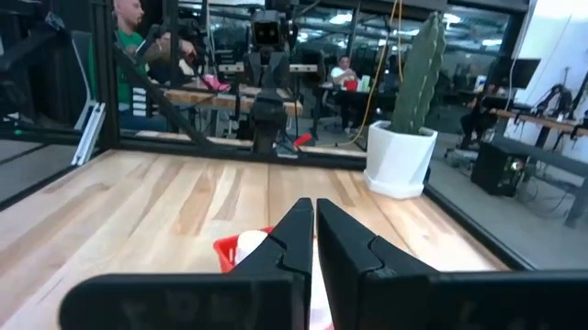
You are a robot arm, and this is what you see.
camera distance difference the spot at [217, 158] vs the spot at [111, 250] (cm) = 36.3
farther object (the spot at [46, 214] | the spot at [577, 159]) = spot at [577, 159]
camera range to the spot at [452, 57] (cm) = 430.1
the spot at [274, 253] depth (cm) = 6.6
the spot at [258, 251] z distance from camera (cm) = 6.7
